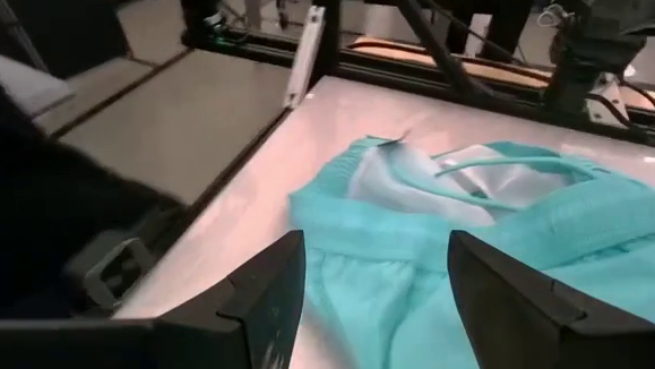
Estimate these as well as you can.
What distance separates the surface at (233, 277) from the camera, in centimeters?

Roughly 7.4 cm

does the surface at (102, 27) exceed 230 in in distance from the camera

No

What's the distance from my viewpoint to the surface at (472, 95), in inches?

Roughly 20.8 in

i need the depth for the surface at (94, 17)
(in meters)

Roughly 2.285 m

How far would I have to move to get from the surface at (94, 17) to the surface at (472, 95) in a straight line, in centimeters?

Roughly 256.6 cm

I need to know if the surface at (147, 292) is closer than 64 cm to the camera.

Yes

